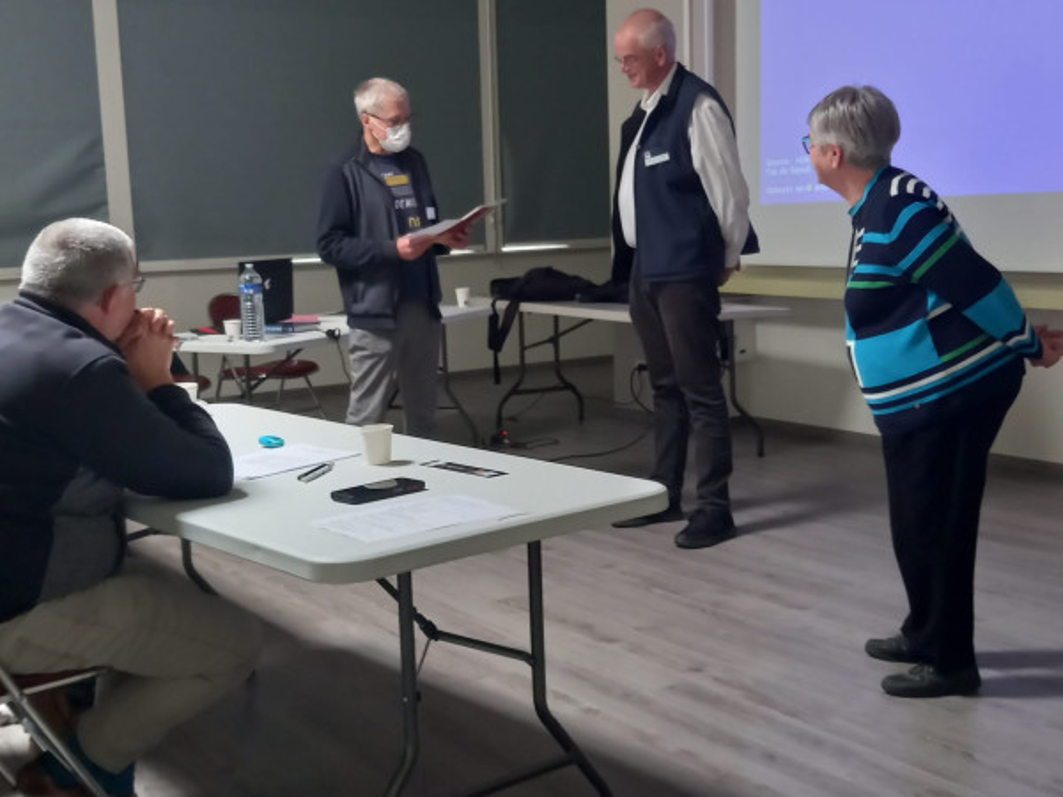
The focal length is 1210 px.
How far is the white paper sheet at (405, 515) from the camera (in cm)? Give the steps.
Endpoints: (317, 526), (519, 512)
Real size ≈ 30.9 cm
Size in pixels = √((519 − 317)² + (526 − 512)²) = 202 px
Distance = focal length × real size ÷ size in pixels = 1210 × 30.9 ÷ 202 = 185.1 cm
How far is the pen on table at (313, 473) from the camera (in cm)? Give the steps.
Endpoints: (297, 480), (334, 463)
Real size ≈ 7.3 cm
Size in pixels = √((334 − 297)² + (480 − 463)²) = 41 px
Distance = focal length × real size ÷ size in pixels = 1210 × 7.3 ÷ 41 = 215.4 cm
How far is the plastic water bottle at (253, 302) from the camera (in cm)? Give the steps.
Endpoints: (249, 263), (253, 340)
Real size ≈ 28.9 cm
Size in pixels = √((253 − 249)² + (340 − 263)²) = 77 px
Distance = focal length × real size ÷ size in pixels = 1210 × 28.9 ÷ 77 = 454.1 cm
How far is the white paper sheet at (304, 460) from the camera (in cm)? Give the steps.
Endpoints: (234, 478), (358, 452)
Real size ≈ 24.1 cm
Size in pixels = √((358 − 234)² + (478 − 452)²) = 127 px
Distance = focal length × real size ÷ size in pixels = 1210 × 24.1 ÷ 127 = 229.6 cm
